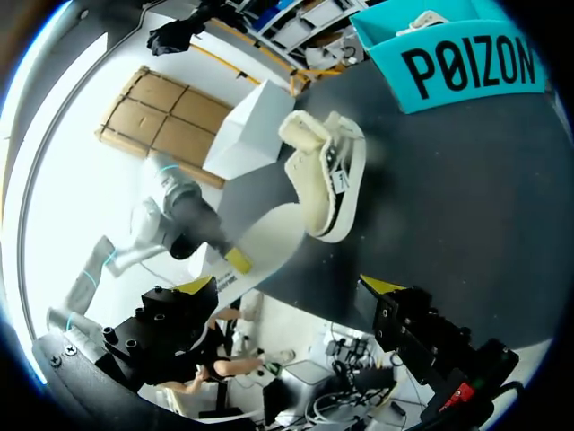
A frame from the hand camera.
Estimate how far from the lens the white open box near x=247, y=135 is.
Around 0.506 m.
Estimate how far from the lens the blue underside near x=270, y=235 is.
Around 0.303 m.
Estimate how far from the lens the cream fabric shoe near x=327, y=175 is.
Around 0.272 m.
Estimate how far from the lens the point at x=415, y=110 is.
Around 0.257 m.
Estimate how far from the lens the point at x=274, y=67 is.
Around 1.815 m.
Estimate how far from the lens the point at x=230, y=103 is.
Around 1.664 m.
